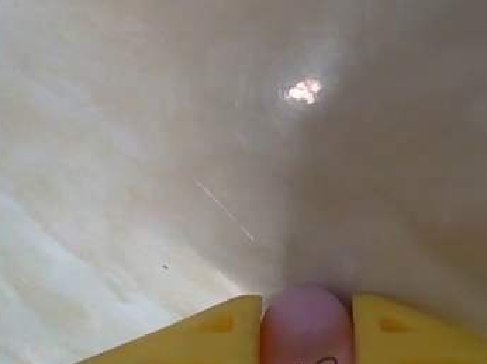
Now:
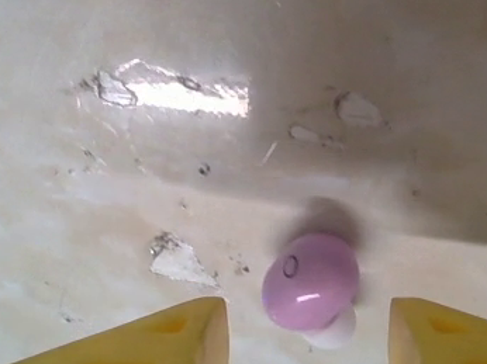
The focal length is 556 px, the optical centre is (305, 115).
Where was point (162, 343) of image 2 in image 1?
on the gripper
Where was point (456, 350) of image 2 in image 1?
on the gripper
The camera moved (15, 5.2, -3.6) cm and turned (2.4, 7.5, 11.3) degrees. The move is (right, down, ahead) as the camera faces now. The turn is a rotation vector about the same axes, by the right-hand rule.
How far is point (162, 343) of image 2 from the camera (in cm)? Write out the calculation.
Same point in image 1: it moves with the camera, so can't triangulate
Depth by eye ≈ 7.3 cm
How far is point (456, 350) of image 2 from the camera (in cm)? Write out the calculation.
Same point in image 1: it moves with the camera, so can't triangulate
Depth by eye ≈ 7.1 cm
